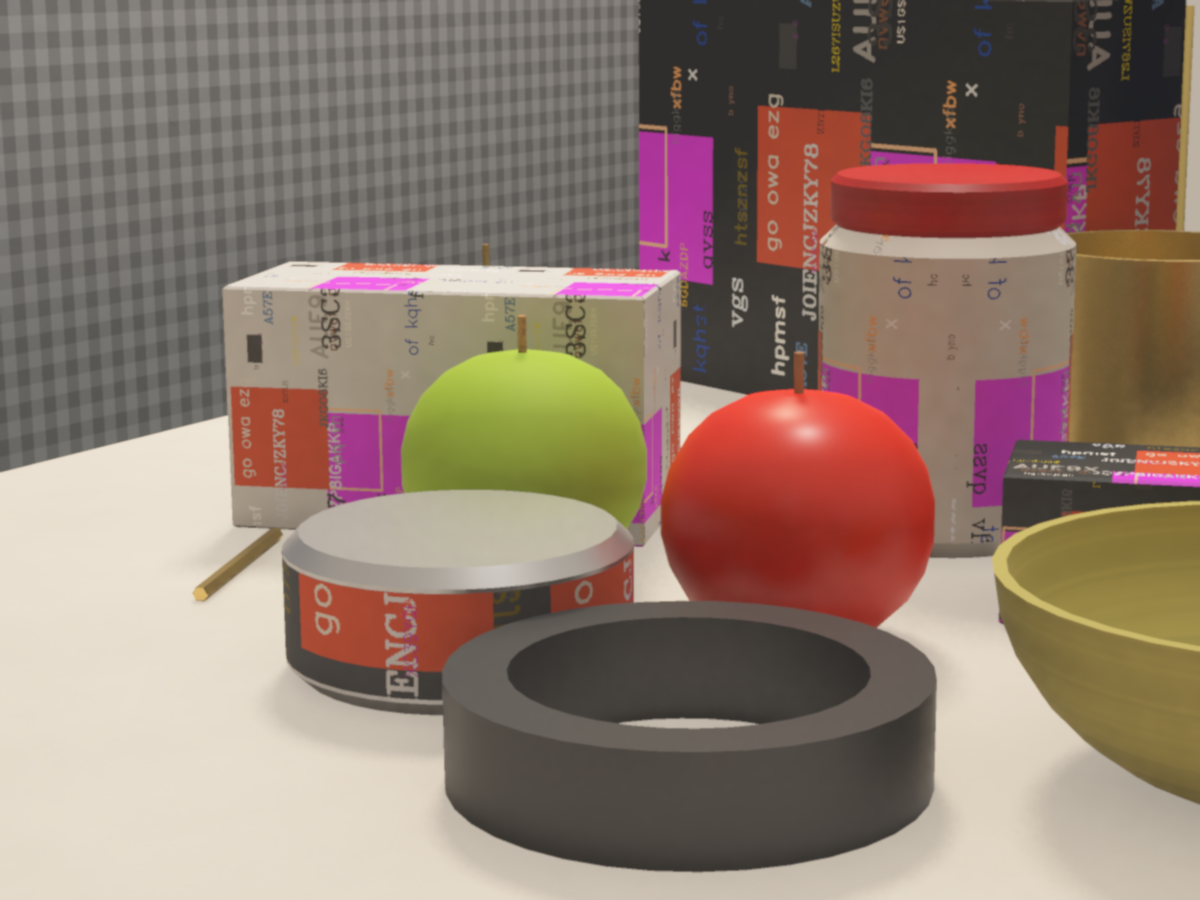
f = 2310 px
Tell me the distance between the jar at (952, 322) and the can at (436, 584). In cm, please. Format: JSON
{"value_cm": 19.3}

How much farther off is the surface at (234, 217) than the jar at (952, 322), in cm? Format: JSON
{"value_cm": 49.3}

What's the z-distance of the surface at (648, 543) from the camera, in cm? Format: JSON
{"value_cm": 68.0}

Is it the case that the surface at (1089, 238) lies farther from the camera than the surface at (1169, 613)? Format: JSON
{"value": true}

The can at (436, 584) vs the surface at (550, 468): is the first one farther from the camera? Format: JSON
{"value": false}

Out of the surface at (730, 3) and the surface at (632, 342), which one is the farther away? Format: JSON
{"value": "surface at (730, 3)"}

